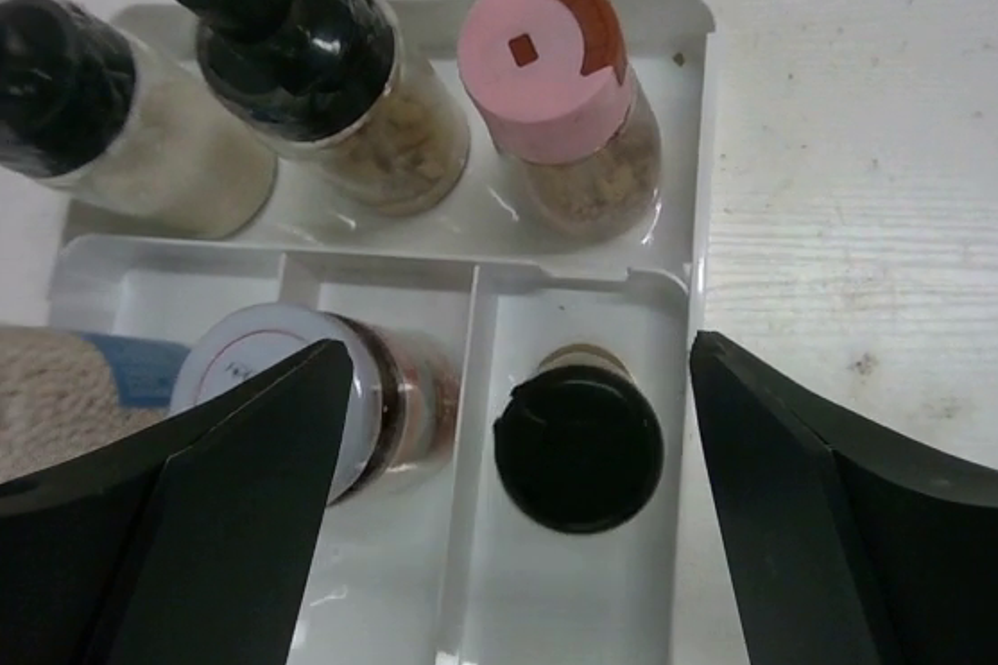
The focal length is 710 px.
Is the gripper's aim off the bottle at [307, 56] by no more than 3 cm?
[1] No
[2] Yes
[1] No
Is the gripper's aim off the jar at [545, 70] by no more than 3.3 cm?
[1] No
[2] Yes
[2] Yes
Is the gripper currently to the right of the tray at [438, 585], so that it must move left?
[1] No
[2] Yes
[2] Yes
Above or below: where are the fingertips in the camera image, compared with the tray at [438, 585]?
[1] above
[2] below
[1] above
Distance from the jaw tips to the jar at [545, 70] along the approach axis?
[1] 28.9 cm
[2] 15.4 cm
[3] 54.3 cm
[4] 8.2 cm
[4] 8.2 cm
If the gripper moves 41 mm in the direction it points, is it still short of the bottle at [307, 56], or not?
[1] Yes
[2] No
[1] Yes
